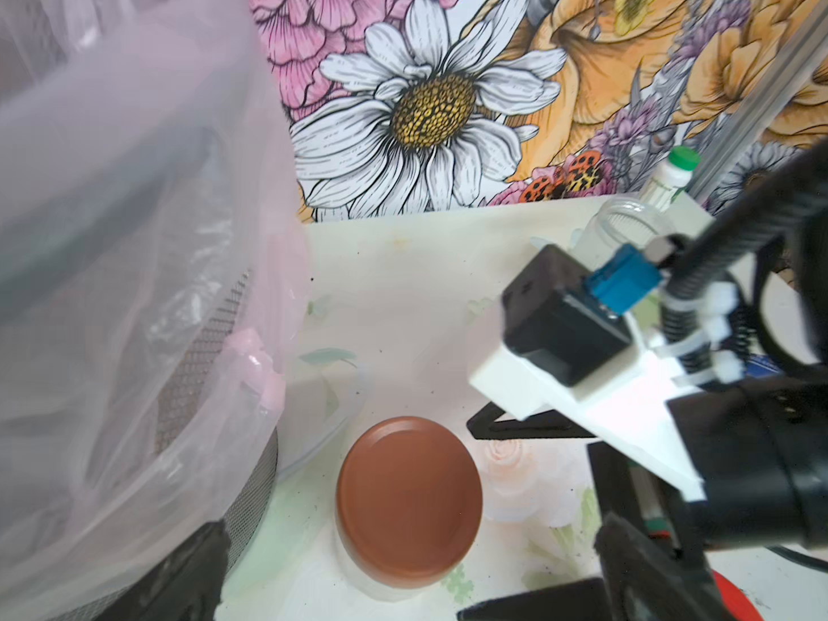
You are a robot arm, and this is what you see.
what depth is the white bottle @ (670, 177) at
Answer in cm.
about 55.5 cm
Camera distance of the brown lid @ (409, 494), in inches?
about 8.1 in
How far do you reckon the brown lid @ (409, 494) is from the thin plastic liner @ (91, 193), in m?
about 0.185 m
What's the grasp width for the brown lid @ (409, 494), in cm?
about 7.9 cm
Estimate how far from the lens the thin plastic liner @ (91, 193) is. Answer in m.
about 0.057 m
